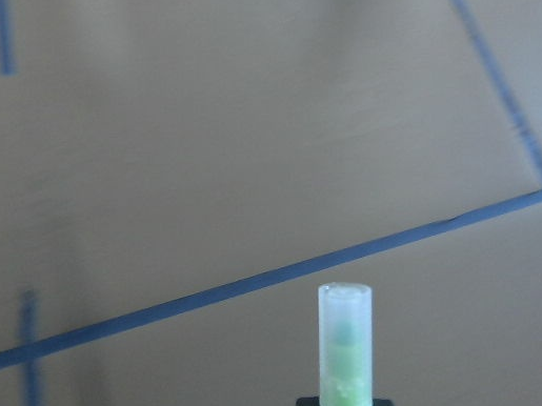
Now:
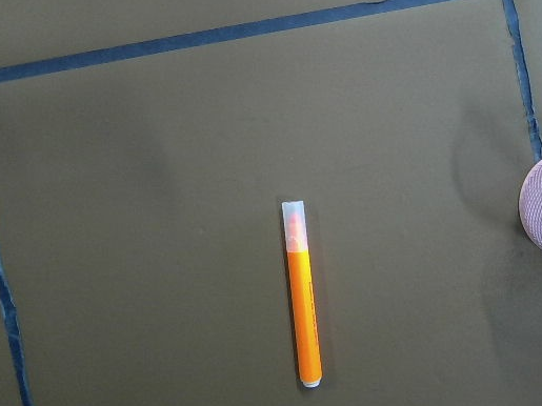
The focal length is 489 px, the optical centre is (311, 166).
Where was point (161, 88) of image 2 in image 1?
hidden
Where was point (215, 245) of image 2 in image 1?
out of view
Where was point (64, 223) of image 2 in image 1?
out of view
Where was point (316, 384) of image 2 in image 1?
out of view
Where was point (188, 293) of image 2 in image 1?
out of view
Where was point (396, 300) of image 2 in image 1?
out of view
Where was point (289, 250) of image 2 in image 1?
out of view
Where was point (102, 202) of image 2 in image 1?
out of view
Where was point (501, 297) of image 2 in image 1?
out of view
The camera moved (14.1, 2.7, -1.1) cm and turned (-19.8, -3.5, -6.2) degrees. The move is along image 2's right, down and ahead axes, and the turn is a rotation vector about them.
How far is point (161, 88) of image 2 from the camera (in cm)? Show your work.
In image 1: hidden, so can't triangulate
Estimated depth: about 35.1 cm
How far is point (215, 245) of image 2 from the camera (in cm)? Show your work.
In image 1: out of view, so can't triangulate
Estimated depth: about 35.3 cm
